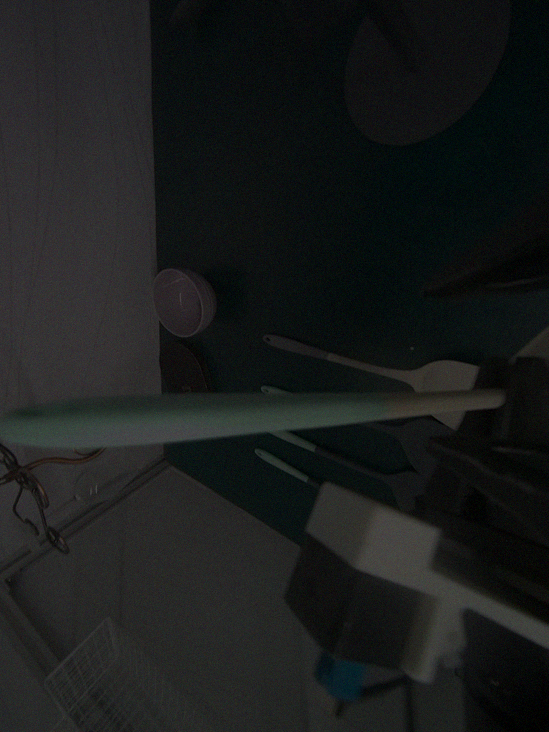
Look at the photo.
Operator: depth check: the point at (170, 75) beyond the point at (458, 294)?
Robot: Yep.
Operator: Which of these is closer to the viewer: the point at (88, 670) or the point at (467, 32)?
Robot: The point at (467, 32).
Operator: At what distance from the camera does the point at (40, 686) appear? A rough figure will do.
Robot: About 45 cm.
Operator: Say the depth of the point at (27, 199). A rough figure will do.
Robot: About 42 cm.
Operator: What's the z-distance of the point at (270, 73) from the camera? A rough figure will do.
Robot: About 39 cm.
